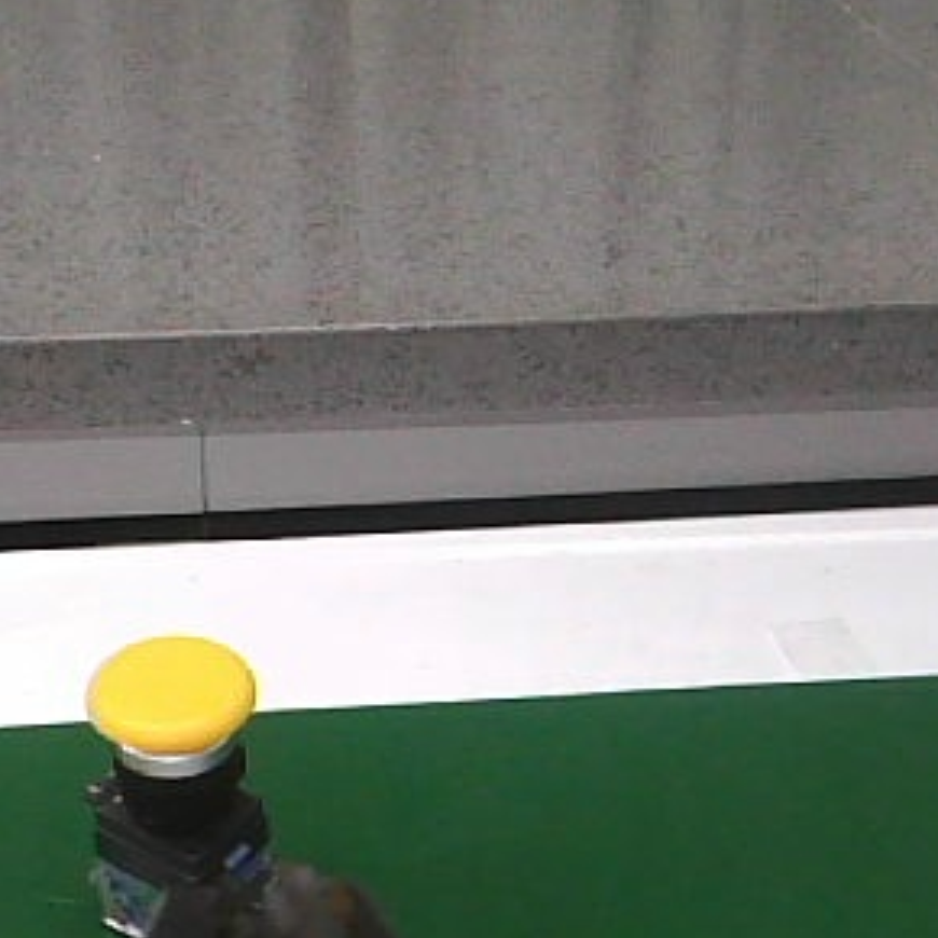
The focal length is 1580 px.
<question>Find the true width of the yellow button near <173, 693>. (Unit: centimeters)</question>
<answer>3.6 centimeters</answer>
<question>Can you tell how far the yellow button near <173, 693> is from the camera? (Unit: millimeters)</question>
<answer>346 millimeters</answer>
